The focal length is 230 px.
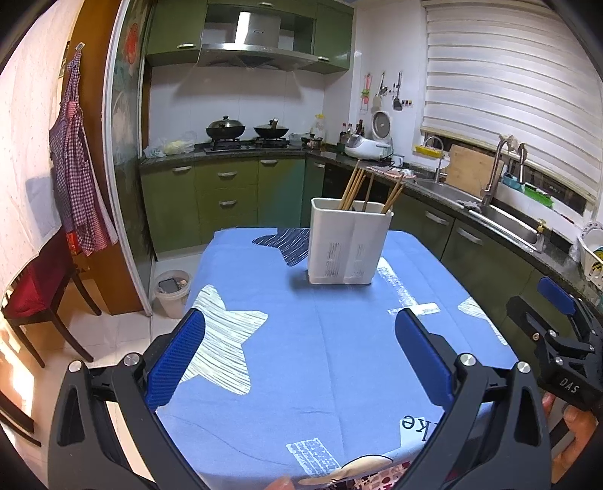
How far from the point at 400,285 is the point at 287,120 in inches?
83.82

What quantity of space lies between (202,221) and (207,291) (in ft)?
4.603

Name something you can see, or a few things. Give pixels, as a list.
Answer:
- red chair (34, 286)

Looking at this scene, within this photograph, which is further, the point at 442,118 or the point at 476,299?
the point at 442,118

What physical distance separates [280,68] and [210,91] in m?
0.683

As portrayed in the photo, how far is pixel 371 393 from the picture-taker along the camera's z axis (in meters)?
0.255

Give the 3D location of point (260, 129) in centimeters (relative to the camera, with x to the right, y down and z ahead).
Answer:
(-32.7, -97.1, 173.5)

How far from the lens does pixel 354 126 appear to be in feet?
6.188

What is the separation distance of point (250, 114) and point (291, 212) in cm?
103.4

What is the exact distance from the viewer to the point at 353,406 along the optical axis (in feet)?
0.784

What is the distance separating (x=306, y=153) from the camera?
5.731 ft

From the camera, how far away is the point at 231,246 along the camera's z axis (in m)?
0.561

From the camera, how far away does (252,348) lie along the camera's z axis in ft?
1.030

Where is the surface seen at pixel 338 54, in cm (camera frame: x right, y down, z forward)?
(35.3, -174.1, 154.1)

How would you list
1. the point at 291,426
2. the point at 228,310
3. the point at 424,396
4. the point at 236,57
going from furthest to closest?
the point at 236,57
the point at 228,310
the point at 424,396
the point at 291,426

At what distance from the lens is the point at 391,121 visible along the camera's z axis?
147.1cm

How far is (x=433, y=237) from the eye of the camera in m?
0.916

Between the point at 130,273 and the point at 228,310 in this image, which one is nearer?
the point at 228,310
